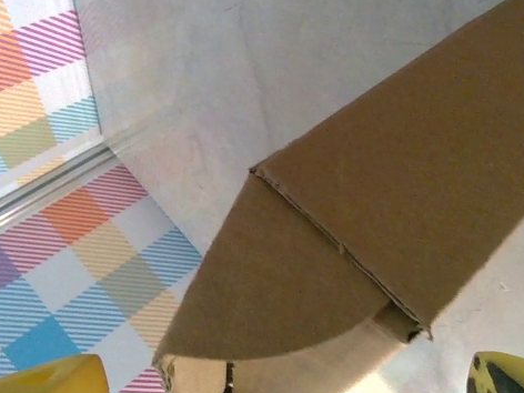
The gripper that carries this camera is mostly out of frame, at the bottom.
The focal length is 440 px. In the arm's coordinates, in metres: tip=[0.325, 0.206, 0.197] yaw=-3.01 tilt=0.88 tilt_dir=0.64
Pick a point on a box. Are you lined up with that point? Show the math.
Box: at (359, 229)
Going straight down, the gripper lands at: (314, 349)
Offset right in the image ≈ -0.008 m, after correcting for the viewing angle (in raw pixels, the point is right of the landing spot)
Offset up in the image ≈ 0.015 m
Image right, in the arm's axes = (cos(yaw), sin(yaw)) = (cos(-3.01), sin(-3.01)) = (-0.991, -0.131)
Image up, in the arm's axes = (-sin(yaw), cos(yaw)) = (0.131, -0.991)
Move = offset right * image right + offset up * image up = -0.008 * (-0.991, -0.131) + 0.015 * (0.131, -0.991) = (0.010, -0.014) m
Target = tip + move = (0.325, 0.206) + (0.010, -0.014) = (0.335, 0.192) m
Distance to move = sqrt(0.010^2 + (-0.014)^2) = 0.017 m
Lined up (within 0.02 m)? 0.017 < 0.02, so yes
